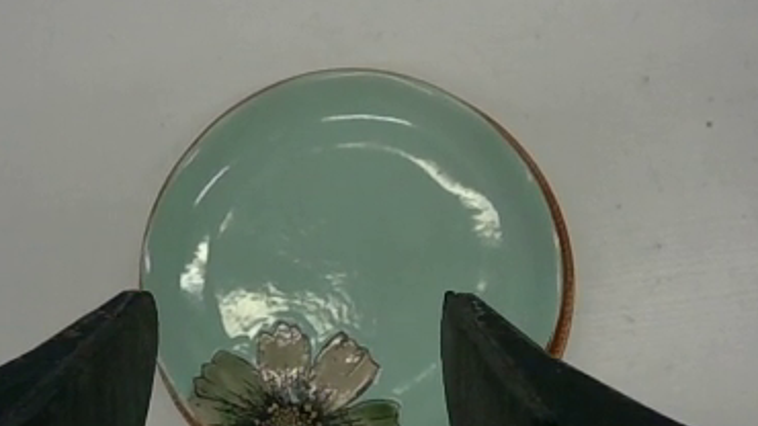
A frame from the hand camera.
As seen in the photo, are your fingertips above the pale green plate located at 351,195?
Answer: No
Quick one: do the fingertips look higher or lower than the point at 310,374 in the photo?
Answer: Higher
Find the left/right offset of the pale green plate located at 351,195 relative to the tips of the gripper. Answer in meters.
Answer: Right by 0.018 meters
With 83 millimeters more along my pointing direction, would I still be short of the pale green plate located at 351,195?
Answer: Yes
